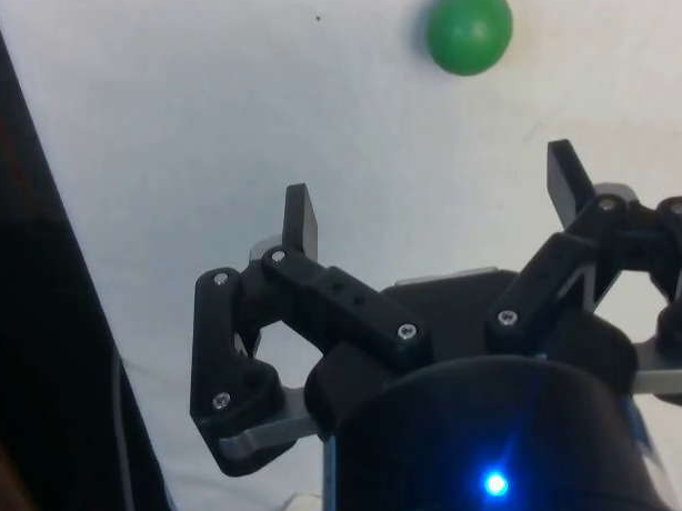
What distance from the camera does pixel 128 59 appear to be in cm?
39.8

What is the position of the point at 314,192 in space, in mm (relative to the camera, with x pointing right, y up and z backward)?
(-17, 41, -446)

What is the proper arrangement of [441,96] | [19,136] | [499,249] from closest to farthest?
[441,96] < [499,249] < [19,136]

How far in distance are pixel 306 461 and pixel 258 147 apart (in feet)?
1.15

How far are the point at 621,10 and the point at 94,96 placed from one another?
302 mm

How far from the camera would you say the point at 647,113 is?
15.32 inches

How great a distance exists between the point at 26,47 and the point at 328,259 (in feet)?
0.75

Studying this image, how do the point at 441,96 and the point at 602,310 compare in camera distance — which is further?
the point at 602,310

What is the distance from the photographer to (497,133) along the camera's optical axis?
406 mm

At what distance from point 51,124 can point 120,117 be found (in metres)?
0.05

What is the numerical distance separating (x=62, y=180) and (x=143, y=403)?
242 mm

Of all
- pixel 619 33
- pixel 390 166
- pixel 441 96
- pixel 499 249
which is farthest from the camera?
pixel 499 249

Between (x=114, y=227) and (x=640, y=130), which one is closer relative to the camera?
(x=640, y=130)

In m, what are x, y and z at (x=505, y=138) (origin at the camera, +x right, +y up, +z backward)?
(0.099, 0.070, -0.407)

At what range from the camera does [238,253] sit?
48.7 centimetres

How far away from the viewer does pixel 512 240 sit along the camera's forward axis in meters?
0.46

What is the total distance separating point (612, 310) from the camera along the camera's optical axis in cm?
48.9

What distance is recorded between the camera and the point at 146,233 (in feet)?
1.58

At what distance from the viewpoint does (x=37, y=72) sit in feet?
1.34

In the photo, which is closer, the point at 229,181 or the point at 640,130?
the point at 640,130

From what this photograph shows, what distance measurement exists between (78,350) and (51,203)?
1.443 ft

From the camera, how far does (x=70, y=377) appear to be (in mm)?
1106

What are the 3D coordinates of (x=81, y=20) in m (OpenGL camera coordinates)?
(-0.145, 0.131, -0.386)
